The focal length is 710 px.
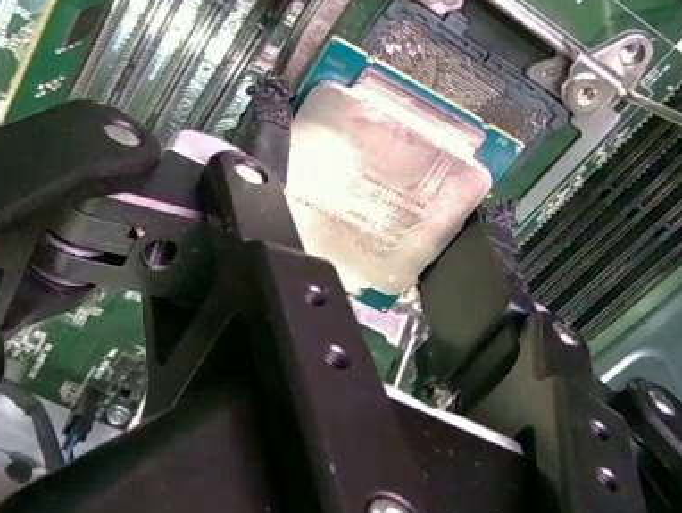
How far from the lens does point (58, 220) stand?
0.306 ft

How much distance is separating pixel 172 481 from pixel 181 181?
57mm

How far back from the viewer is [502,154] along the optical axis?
0.148 metres

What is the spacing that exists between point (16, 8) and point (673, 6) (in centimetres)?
14.8

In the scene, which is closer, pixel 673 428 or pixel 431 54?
pixel 673 428

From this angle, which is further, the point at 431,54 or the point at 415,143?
the point at 431,54

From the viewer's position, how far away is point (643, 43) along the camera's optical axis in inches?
6.33

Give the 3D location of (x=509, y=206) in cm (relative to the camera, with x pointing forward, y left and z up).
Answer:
(15.8, -3.7, 1.1)

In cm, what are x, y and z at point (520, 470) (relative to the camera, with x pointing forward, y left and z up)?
(9.0, -2.2, -2.7)

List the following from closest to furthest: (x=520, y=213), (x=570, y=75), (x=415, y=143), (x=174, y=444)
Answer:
(x=174, y=444) → (x=415, y=143) → (x=570, y=75) → (x=520, y=213)

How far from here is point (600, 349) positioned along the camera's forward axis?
0.215 m

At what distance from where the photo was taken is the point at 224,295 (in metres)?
0.092

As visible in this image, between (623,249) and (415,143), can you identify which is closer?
(415,143)

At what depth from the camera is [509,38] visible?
6.35 inches

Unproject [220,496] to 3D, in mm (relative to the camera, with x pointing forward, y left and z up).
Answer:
(65, 11, -22)

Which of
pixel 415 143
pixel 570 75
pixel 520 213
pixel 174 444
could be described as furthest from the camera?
pixel 520 213

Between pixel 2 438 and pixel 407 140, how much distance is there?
211mm

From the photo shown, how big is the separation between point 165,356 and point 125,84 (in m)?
0.086

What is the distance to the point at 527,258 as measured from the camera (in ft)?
0.642

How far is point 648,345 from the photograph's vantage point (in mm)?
206

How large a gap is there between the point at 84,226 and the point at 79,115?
0.017m

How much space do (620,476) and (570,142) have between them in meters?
0.106

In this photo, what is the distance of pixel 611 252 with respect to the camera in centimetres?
19.4
